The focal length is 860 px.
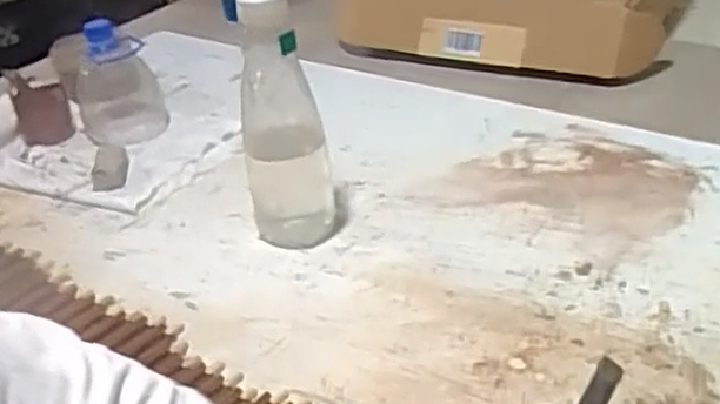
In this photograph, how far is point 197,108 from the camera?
1.10 meters

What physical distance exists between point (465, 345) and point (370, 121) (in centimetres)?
39.7

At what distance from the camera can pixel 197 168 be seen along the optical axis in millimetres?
955

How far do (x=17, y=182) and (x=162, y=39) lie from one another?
0.47 m

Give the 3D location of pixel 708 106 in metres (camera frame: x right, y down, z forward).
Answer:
(0.391, -0.107, 0.969)

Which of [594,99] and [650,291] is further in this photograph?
[594,99]

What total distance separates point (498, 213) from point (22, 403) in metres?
0.60

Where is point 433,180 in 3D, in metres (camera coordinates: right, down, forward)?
(0.075, -0.022, 0.877)

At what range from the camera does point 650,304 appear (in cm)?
67.3

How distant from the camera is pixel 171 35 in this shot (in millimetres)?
1372

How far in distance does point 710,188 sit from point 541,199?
0.501 ft

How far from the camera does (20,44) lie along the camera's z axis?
2.00m

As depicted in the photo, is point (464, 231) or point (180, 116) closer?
point (464, 231)

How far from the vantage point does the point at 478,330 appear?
67.1 cm

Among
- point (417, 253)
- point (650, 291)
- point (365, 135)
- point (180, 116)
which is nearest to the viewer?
point (650, 291)

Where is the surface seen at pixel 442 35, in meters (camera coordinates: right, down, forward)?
(0.108, -0.217, 1.121)

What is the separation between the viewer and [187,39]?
4.410 feet

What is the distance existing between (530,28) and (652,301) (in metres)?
0.49

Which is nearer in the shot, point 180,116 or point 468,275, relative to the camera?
point 468,275

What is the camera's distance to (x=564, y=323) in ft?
2.18

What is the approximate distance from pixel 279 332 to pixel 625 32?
0.59m

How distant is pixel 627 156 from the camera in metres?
0.87

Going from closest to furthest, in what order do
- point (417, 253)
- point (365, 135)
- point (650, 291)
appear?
1. point (650, 291)
2. point (417, 253)
3. point (365, 135)
